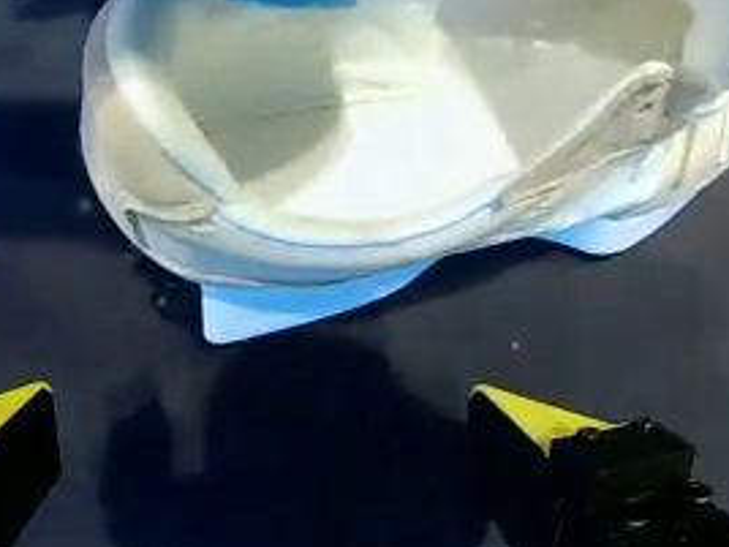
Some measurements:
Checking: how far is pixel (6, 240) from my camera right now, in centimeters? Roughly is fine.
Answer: 19
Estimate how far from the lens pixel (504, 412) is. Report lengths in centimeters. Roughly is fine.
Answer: 11
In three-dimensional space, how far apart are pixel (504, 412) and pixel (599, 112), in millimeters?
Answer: 62
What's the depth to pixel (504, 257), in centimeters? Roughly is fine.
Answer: 22
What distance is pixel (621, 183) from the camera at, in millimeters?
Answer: 171
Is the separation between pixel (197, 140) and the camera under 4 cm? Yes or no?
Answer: No
